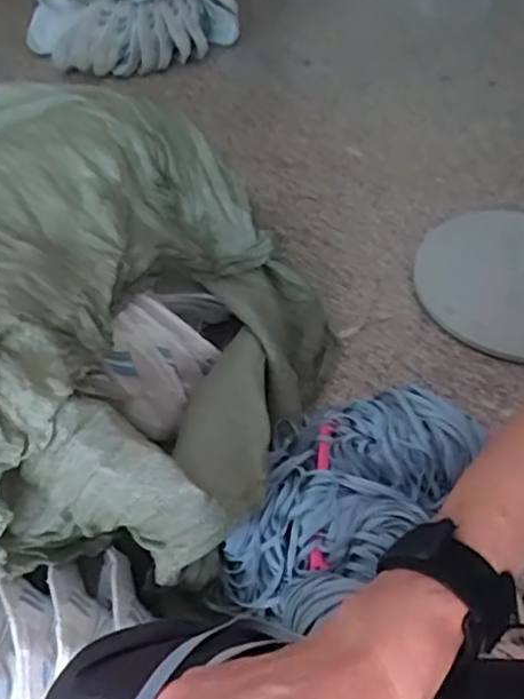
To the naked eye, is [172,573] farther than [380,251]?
No

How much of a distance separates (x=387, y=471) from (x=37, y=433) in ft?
1.355

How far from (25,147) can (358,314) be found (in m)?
0.629

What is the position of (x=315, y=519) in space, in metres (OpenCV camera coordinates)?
(0.061, 0.195, 0.761)

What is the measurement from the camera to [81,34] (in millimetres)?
1563

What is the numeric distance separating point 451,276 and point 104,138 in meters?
0.738

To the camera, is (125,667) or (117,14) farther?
(117,14)

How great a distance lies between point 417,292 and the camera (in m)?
1.289

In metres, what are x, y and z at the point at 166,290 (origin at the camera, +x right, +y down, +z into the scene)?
(-0.148, -0.093, 1.045)

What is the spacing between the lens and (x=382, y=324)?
120.1 centimetres

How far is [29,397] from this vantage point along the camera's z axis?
2.184 feet

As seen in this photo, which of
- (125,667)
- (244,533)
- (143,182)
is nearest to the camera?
(125,667)

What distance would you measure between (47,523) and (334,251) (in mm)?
799

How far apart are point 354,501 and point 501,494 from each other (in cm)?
48.0

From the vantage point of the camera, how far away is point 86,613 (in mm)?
713

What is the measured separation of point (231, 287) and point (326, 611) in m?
0.530

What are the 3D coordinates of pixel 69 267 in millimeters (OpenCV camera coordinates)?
(-228, -98, 802)

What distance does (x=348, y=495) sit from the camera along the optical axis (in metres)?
0.778

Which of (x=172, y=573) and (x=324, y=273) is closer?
(x=172, y=573)

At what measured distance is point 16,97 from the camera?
950mm

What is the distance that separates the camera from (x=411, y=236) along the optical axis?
140.4 centimetres

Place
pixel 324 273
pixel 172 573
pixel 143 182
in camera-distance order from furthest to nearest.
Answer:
pixel 324 273
pixel 143 182
pixel 172 573

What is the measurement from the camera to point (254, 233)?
1031mm
